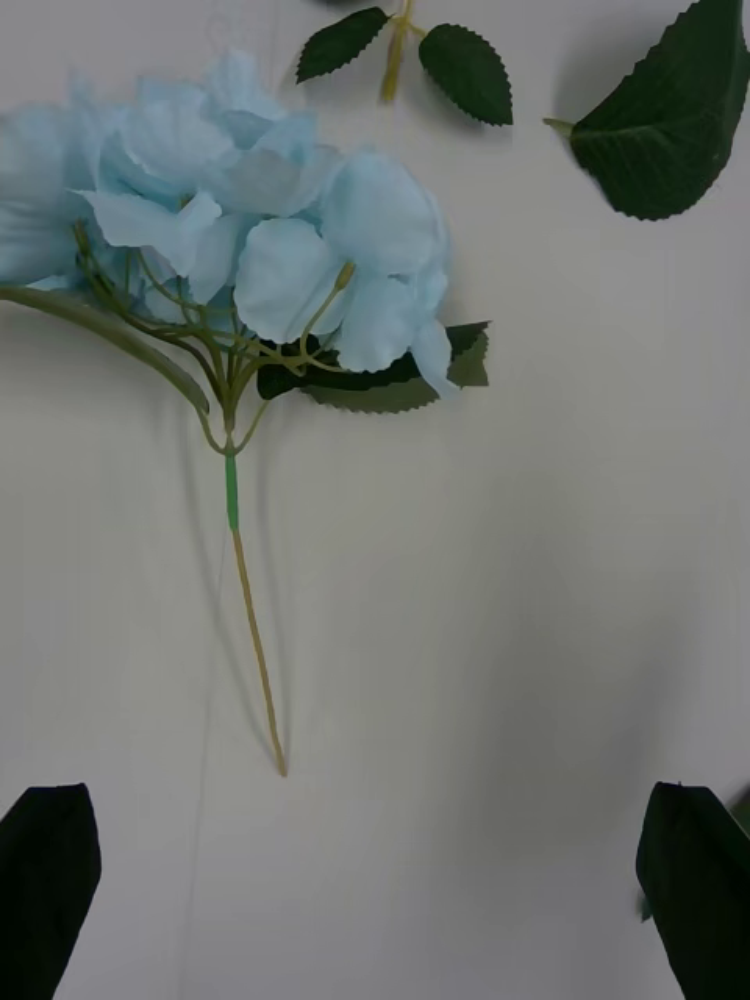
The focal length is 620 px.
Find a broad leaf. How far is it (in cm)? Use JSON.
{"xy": [464, 67], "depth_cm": 23.6}
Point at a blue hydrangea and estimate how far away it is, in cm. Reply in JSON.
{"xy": [217, 192], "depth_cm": 15.5}
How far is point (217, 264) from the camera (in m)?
0.170
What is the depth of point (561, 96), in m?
0.266
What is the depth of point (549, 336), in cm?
29.2
